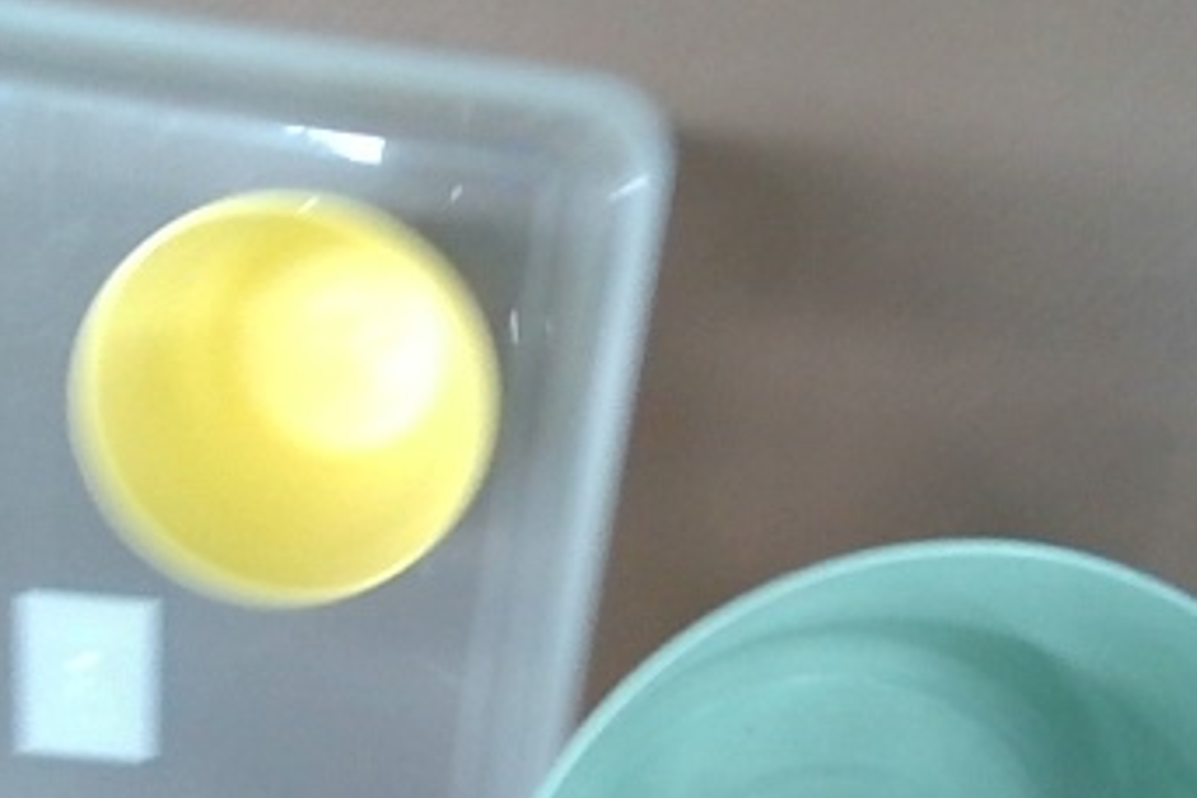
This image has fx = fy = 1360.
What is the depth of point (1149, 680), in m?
0.173
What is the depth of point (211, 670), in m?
0.356
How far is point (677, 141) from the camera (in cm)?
32.1
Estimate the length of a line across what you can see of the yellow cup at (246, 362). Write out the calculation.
Physical size ≈ 7.8 cm
Edges: (137, 252), (431, 547)
Size in pixels = √((431 - 137)² + (547 - 252)²) = 416 px
